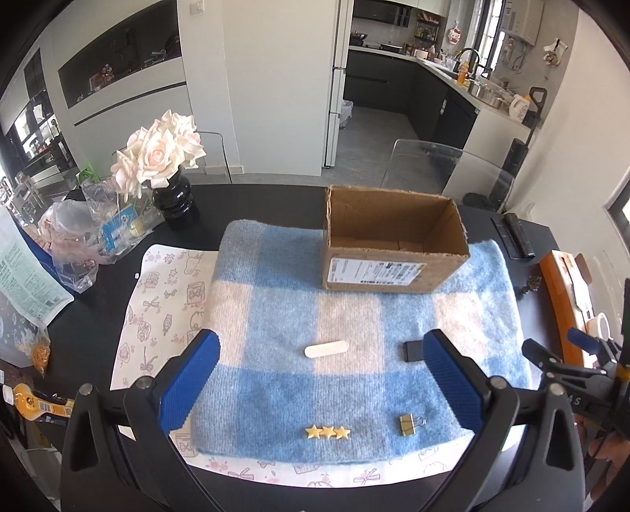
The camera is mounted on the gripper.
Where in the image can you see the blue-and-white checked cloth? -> (354, 315)
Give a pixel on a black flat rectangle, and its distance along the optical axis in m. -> (412, 351), 0.323 m
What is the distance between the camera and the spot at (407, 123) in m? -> Roughly 2.430 m.
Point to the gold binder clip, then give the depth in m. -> (410, 424), 0.258 m
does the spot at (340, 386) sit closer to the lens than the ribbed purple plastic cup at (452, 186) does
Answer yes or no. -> Not visible.
